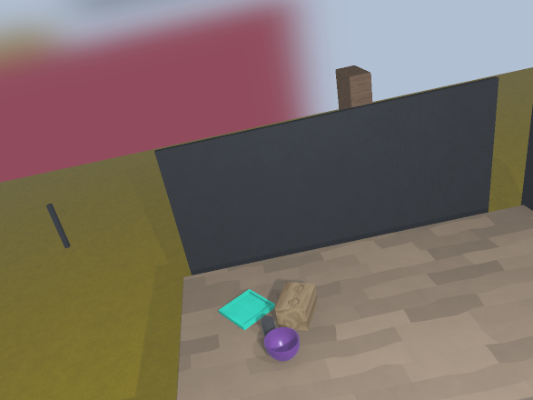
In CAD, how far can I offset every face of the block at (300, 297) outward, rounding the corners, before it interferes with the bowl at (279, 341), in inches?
1.7 in
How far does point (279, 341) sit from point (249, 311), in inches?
6.3 in
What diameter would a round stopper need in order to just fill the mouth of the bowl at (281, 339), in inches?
3.2 in
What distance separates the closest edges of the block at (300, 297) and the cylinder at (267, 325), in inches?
0.6 in
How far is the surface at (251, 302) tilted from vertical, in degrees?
90 deg
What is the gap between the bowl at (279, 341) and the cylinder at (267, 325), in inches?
0.8 in
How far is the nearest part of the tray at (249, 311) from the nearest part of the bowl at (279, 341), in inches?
4.0 in
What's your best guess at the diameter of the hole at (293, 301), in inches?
1.2 in
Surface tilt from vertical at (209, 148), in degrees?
0 deg
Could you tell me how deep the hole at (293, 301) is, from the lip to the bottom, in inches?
0.2 in
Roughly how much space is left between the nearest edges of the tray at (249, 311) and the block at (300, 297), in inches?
1.3 in
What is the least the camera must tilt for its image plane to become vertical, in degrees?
26 deg
